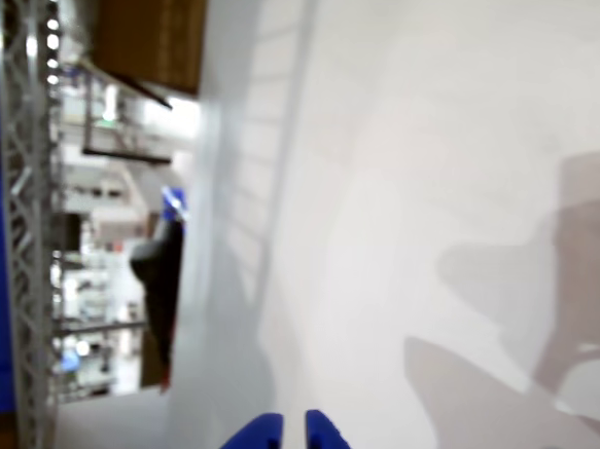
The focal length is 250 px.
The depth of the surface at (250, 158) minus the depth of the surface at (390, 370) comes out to 116 mm.
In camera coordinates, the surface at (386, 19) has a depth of 136 mm.
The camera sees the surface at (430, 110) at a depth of 120 mm.
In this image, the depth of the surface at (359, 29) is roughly 149 mm.
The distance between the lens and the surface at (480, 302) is 109 mm.
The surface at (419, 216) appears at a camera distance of 128 mm.
